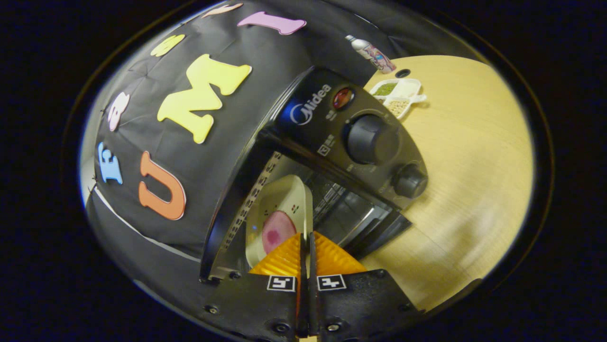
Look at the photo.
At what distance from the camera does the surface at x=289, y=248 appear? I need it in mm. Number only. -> 109
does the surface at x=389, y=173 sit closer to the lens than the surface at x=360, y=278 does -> no
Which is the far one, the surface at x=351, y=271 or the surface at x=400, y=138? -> surface at x=400, y=138
